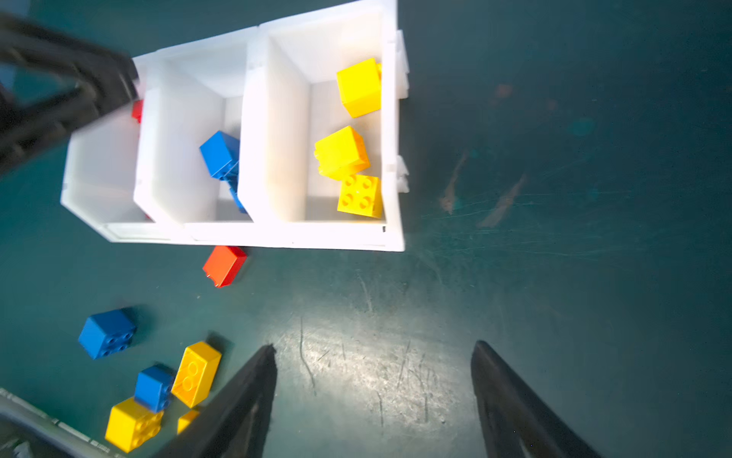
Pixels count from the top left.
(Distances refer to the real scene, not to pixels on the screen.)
Now find how far point x=638, y=340 is from point x=301, y=58.

~35.6 cm

Along the viewing direction, how far away is point x=638, y=340?

~19.4 cm

Tell me the distance from the viewpoint to point x=301, y=58.

~24.5 cm

